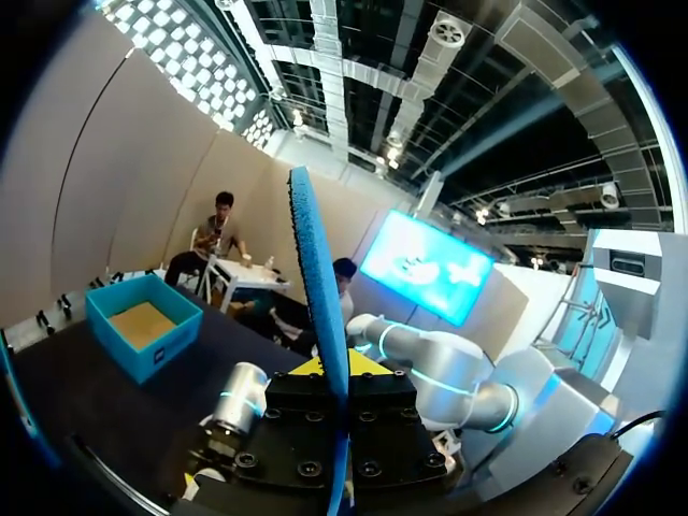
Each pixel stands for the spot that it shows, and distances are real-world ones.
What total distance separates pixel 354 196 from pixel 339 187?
19.3 cm

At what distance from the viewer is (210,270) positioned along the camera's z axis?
5.755 ft

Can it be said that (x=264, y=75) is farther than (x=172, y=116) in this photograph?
Yes

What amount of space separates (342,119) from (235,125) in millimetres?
2965

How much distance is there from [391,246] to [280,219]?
1.283 meters

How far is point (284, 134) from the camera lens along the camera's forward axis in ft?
23.057

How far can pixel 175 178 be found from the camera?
169.0 cm

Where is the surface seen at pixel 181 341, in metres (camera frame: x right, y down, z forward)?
(-0.553, 0.267, 0.604)

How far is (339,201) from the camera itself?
2.327 metres

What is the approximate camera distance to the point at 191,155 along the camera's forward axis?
1.721 meters

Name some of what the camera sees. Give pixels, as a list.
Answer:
- insole (319, 301)

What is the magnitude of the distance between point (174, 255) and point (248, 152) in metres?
1.496

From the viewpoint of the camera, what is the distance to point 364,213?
2.278 m

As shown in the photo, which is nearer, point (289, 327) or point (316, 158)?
point (289, 327)

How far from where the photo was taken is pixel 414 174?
6.748 meters

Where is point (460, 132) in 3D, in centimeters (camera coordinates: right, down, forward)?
(277.5, -306.5, 416.3)

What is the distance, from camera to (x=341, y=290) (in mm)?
1964

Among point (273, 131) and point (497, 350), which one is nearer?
point (497, 350)
